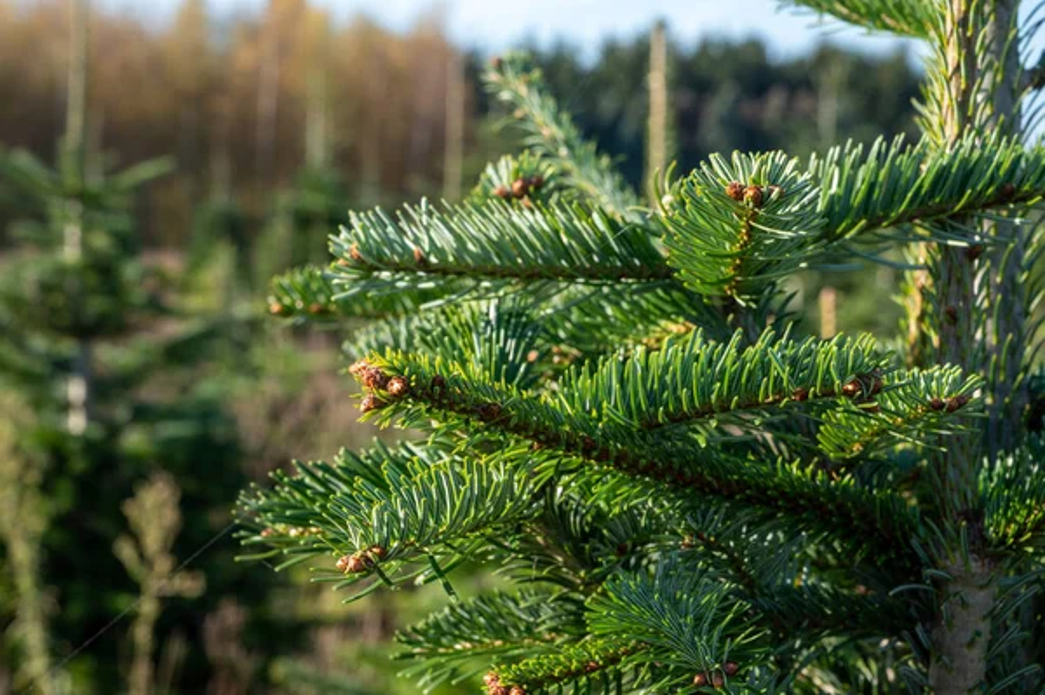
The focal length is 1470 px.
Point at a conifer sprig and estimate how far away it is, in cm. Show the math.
Pixel: (638, 448)
Opposite edges: (366, 380), (910, 521)
Apparent span = sqrt((910 - 366)^2 + (521 - 380)^2) = 562 px
Physical span ≈ 30.0 cm
Depth = focal length * physical span / apparent span = 1470 * 30.0 / 562 = 78.5 cm
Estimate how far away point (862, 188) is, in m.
0.810
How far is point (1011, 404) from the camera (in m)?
0.874
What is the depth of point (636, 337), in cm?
87.1
